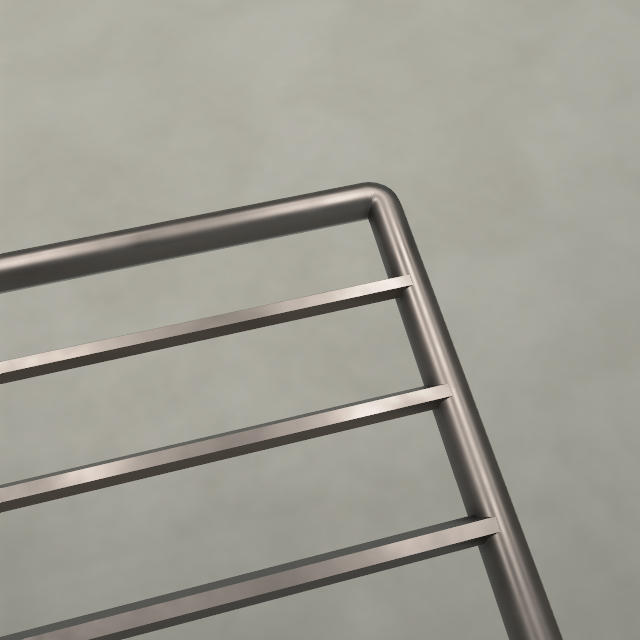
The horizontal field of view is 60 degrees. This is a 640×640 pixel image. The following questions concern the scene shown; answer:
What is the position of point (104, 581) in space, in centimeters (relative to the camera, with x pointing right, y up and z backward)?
(-38.2, -46.3, -97.2)

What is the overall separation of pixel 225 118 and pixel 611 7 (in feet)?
3.900

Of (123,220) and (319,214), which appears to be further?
(123,220)

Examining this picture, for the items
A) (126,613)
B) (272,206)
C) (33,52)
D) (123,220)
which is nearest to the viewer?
(126,613)

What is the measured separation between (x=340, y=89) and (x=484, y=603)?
4.127 feet

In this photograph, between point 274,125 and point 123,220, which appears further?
point 274,125

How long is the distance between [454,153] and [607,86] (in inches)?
19.42

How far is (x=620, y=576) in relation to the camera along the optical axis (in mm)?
968

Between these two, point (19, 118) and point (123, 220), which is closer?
point (123, 220)

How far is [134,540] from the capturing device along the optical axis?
1.001 meters

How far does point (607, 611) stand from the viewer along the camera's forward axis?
0.944 m

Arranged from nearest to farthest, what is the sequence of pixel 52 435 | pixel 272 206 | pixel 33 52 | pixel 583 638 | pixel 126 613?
pixel 126 613 → pixel 272 206 → pixel 583 638 → pixel 52 435 → pixel 33 52

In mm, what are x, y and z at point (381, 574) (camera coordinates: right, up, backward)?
(109, -451, -973)

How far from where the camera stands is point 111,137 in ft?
4.655

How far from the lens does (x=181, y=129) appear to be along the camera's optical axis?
56.24 inches

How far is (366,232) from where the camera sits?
128.5 cm

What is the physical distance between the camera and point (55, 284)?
1.233 m

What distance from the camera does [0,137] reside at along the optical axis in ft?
4.667

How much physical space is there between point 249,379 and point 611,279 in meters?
0.829

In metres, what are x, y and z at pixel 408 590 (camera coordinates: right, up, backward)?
(0.155, -0.474, -0.961)

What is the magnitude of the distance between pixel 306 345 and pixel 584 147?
88.3 cm

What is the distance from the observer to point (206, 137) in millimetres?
1416

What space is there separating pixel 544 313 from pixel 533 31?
2.989 feet
